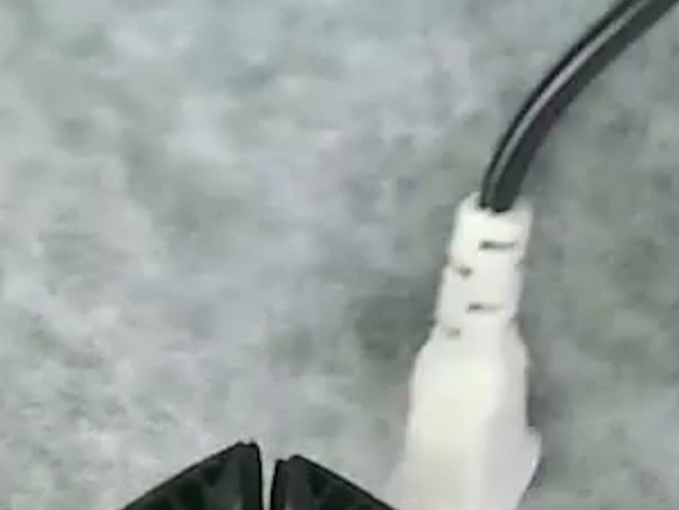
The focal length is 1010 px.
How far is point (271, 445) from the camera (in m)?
0.143
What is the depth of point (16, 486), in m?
0.156
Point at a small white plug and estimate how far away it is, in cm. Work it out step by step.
Position in the image: (472, 447)
Opposite edges: (416, 365), (526, 390)
Span in the image = sqrt((526 - 416)^2 + (390 - 365)^2) = 113 px
True span: about 1.4 cm
Distance = focal length * true span / span in the image = 1010 * 1.4 / 113 = 12.5 cm
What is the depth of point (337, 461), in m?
0.143
